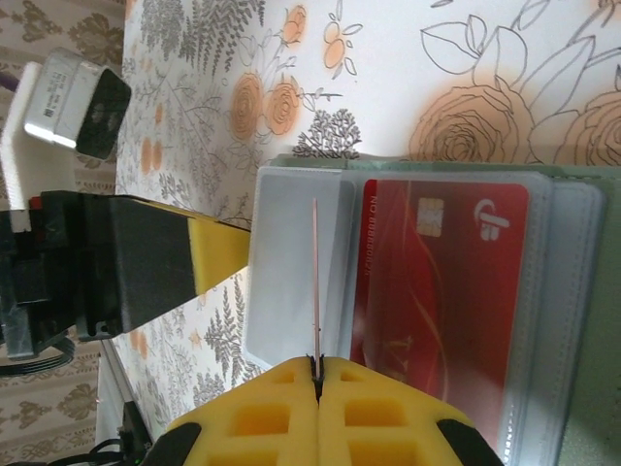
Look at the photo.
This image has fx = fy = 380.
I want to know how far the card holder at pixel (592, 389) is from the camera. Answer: 8.6 centimetres.
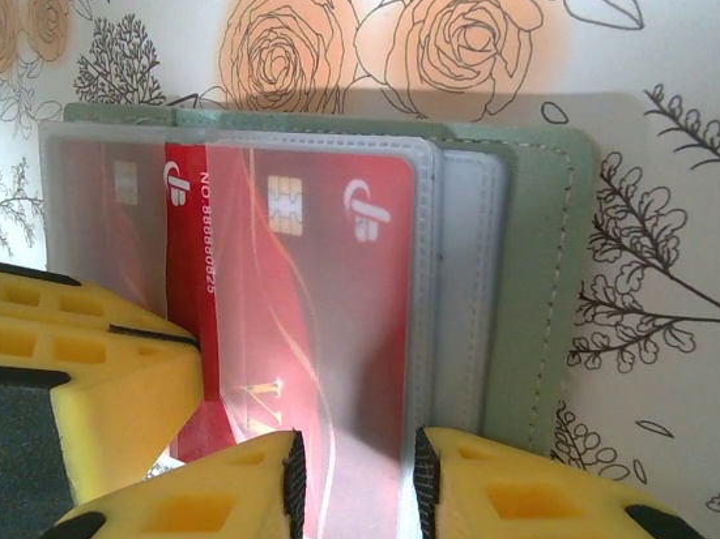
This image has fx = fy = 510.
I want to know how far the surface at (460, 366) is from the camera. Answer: 8.7 centimetres.
